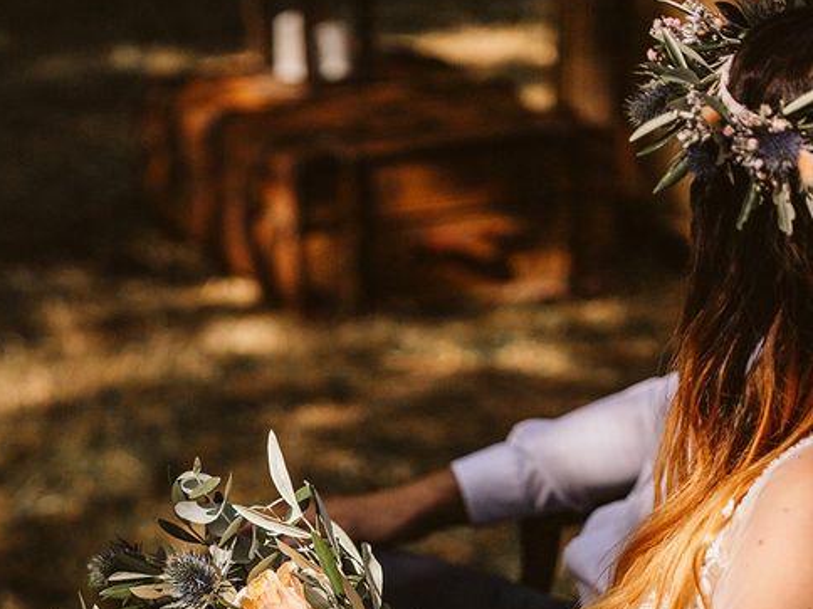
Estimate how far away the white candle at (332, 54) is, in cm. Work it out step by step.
Endpoints: (331, 20), (336, 81)
Real span ≈ 13.3 cm
Apparent span = sqrt((336 - 331)^2 + (81 - 20)^2) = 61 px
Focal length ≈ 2440 px
Distance = focal length * real span / apparent span = 2440 * 13.3 / 61 = 532.0 cm
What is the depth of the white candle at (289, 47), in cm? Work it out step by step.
Endpoints: (289, 10), (289, 83)
Real span ≈ 16.0 cm
Apparent span = 83 - 10 = 73 px
Distance = focal length * real span / apparent span = 2440 * 16.0 / 73 = 534.8 cm
